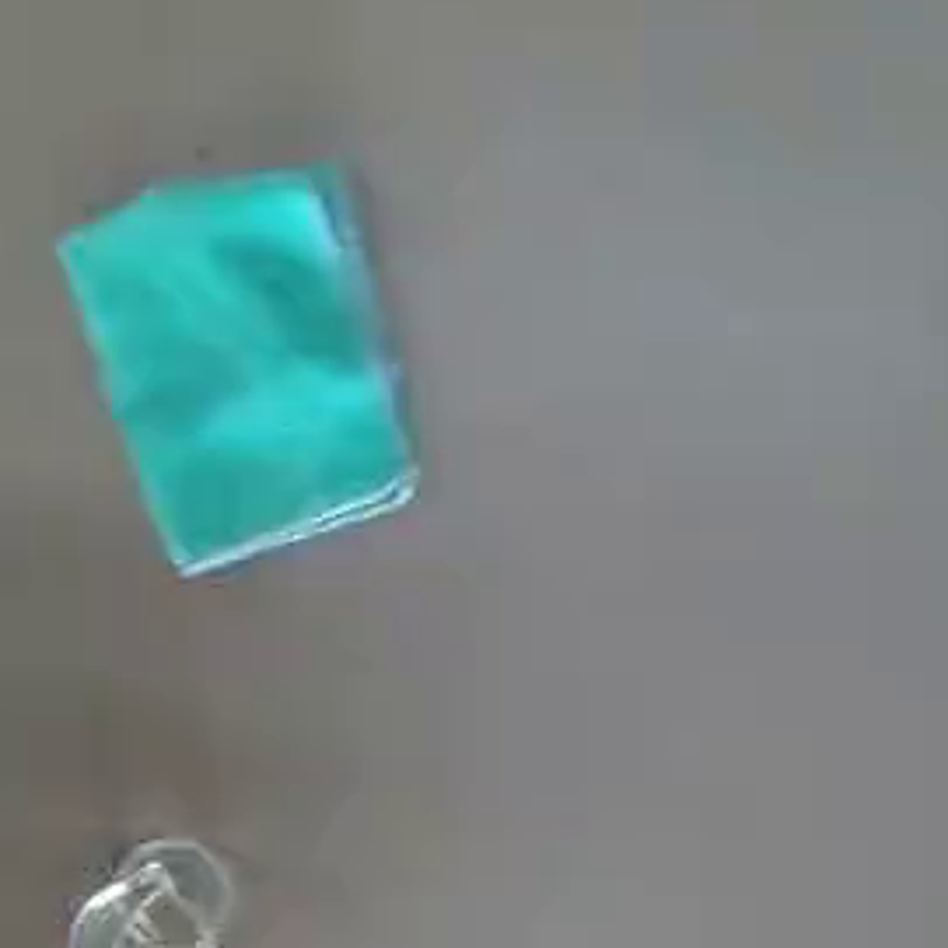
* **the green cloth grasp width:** 11.5 centimeters
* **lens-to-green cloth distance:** 53.9 centimeters
